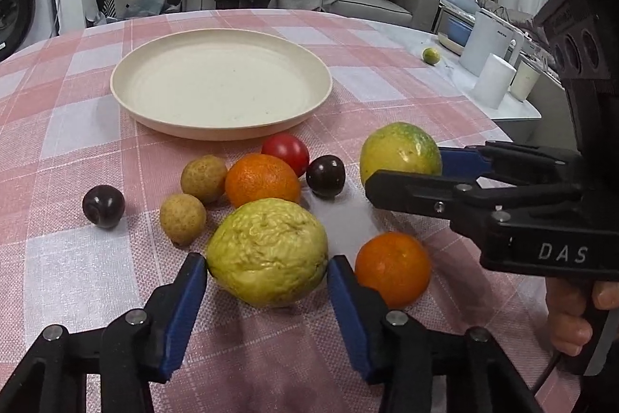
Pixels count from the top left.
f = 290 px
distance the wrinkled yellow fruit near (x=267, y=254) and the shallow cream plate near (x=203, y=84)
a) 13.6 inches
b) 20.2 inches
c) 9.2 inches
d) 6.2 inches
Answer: c
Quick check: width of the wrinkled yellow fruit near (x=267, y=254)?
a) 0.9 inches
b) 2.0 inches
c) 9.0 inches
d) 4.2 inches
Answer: b
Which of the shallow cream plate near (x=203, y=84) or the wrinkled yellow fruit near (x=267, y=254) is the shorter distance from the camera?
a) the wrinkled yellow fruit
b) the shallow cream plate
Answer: a
